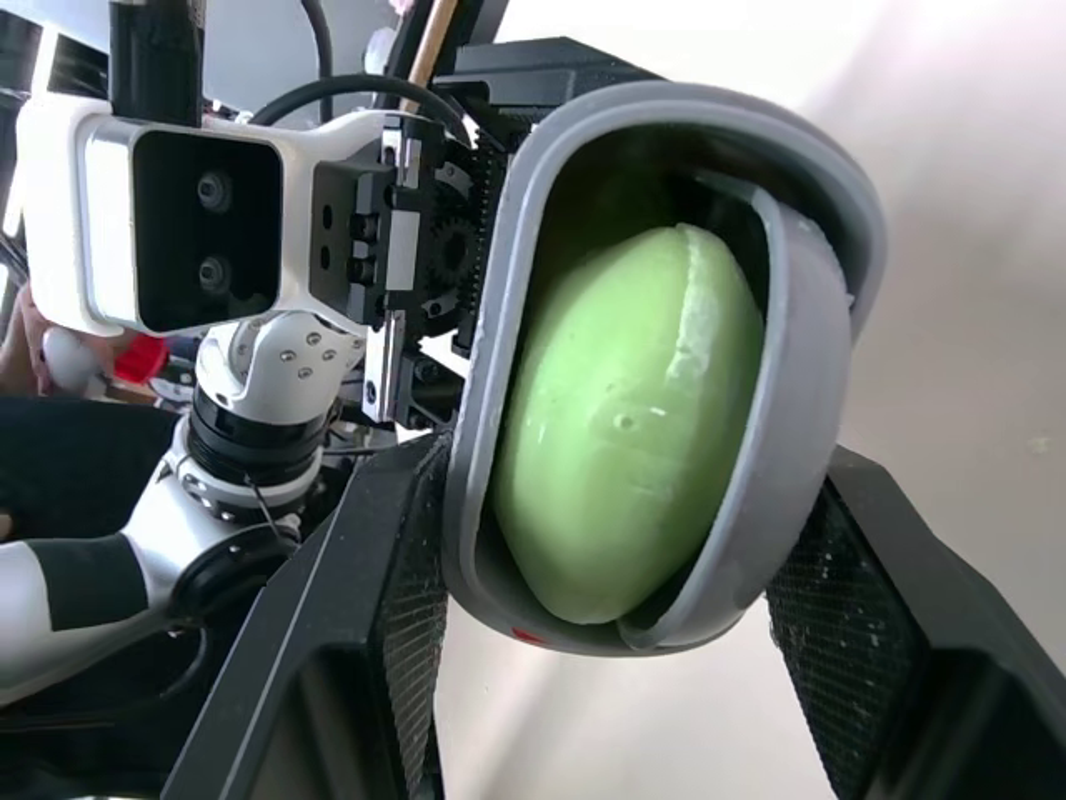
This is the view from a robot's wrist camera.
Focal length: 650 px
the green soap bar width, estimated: 0.02 m
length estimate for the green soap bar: 0.04 m
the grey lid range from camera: 0.06 m
